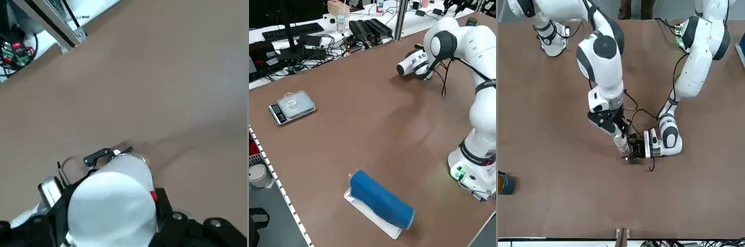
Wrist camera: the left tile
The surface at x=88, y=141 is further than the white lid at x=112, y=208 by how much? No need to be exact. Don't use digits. Thirty-seven centimetres
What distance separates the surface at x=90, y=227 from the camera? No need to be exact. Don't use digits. Twelve centimetres
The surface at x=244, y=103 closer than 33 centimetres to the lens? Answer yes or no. No
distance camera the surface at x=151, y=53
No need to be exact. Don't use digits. Forty-seven centimetres
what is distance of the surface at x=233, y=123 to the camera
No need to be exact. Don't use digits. Forty-three centimetres
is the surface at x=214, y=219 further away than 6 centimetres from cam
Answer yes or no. Yes
